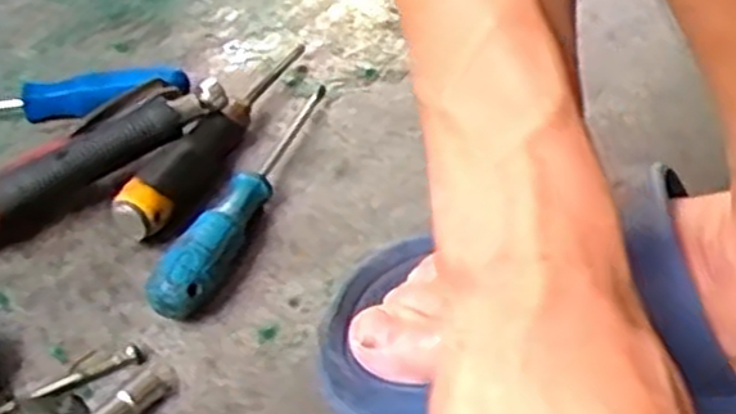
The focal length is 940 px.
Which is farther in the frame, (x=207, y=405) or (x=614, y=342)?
(x=207, y=405)

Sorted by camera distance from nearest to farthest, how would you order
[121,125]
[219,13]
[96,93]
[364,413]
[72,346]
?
[364,413], [72,346], [121,125], [96,93], [219,13]

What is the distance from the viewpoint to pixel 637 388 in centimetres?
26.8

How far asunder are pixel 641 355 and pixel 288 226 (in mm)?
249

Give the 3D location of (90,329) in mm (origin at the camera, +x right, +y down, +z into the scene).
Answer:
(-131, 58, 445)

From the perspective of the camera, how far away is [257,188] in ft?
1.605

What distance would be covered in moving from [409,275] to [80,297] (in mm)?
164

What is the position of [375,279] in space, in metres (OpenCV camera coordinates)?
(0.003, 0.033, 0.424)

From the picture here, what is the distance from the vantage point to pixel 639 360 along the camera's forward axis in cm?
27.5

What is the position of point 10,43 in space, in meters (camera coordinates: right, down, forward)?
(-0.251, -0.115, 0.657)

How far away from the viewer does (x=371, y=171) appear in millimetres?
525

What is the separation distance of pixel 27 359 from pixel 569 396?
26.8 centimetres

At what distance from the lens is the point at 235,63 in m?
0.615

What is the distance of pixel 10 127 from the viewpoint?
0.577 m

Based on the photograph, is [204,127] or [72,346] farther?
[204,127]

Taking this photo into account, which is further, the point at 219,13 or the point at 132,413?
the point at 219,13

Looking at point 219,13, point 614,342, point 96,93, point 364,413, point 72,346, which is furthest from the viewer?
point 219,13

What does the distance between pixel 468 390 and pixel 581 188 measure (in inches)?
2.73

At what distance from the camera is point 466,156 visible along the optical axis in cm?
29.6

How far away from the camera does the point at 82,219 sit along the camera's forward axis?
1.649ft

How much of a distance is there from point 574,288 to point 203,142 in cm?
28.1

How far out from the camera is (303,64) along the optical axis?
2.005 feet

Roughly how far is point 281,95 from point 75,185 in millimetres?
147
